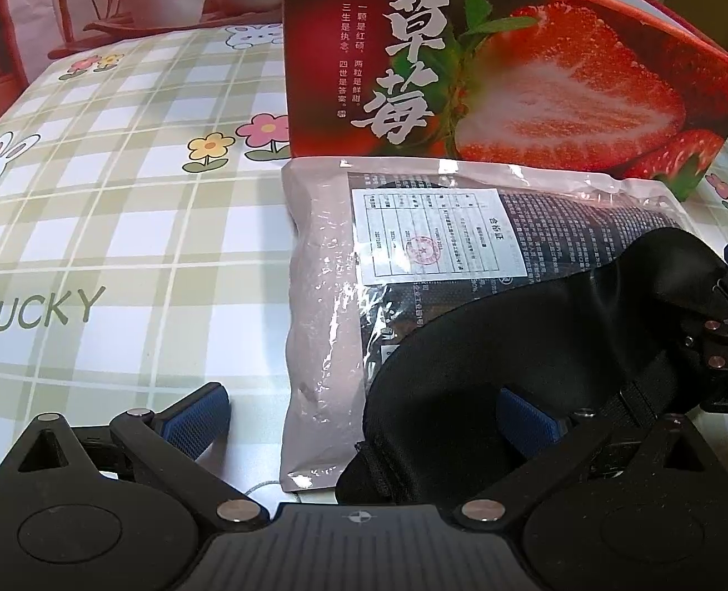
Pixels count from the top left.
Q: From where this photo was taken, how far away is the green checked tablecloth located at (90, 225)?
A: It's 18.9 cm away.
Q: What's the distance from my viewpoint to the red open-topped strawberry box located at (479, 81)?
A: Somewhere near 17.3 cm.
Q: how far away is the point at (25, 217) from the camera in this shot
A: Roughly 18.8 cm from the viewpoint.
